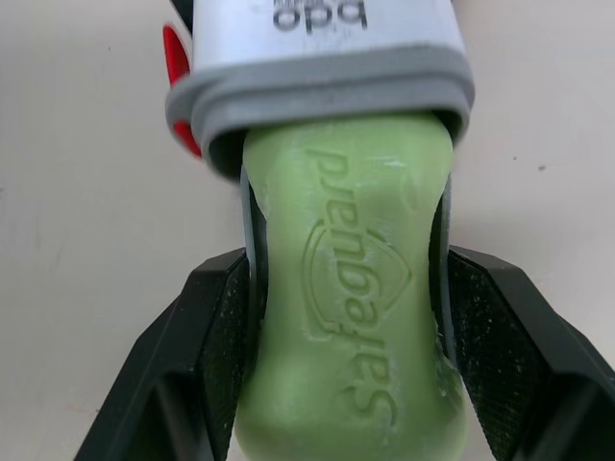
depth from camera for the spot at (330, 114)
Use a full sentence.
Relative to the camera, the spot at (330, 114) sits at a depth of 7.2 cm.
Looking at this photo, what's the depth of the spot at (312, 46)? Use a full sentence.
The camera is separated from the spot at (312, 46) by 7.0 cm.
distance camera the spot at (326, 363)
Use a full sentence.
The spot at (326, 363) has a depth from the camera of 7.2 cm.
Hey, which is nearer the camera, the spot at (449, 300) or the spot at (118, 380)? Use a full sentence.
Looking at the spot at (449, 300) and the spot at (118, 380), the camera sits closer to the spot at (118, 380).
